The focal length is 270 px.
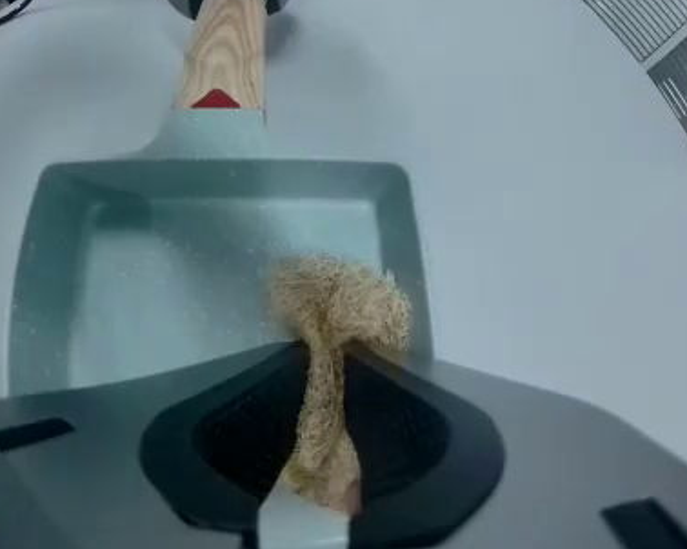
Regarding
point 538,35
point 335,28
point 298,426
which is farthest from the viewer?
point 538,35

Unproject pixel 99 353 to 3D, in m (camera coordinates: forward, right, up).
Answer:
(0.099, -0.108, -0.041)

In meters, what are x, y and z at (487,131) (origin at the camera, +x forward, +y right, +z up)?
(0.156, 0.099, 0.092)

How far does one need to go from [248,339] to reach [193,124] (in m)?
0.090

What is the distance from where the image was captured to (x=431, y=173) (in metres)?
0.143

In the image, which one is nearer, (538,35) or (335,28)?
(335,28)

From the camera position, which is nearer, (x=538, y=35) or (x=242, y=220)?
(x=242, y=220)

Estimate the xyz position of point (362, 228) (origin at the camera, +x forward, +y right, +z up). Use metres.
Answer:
(0.128, 0.009, 0.022)

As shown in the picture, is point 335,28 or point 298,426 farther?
point 335,28

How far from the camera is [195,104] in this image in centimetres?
8.1

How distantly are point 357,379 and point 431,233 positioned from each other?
0.263 ft

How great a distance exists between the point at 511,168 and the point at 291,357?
17.0cm

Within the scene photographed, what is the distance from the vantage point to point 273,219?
0.391 feet

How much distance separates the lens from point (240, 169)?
0.096 meters

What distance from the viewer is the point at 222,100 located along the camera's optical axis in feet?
0.271

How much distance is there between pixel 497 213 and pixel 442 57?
5.00 inches

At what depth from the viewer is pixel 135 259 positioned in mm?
105

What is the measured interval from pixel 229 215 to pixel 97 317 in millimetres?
78

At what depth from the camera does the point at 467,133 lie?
5.99 inches

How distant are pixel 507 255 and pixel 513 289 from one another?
0.064 feet

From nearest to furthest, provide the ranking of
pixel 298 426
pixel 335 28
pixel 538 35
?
pixel 298 426, pixel 335 28, pixel 538 35

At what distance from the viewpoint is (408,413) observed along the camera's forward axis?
2.95 inches

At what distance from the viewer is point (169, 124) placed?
8.2 cm
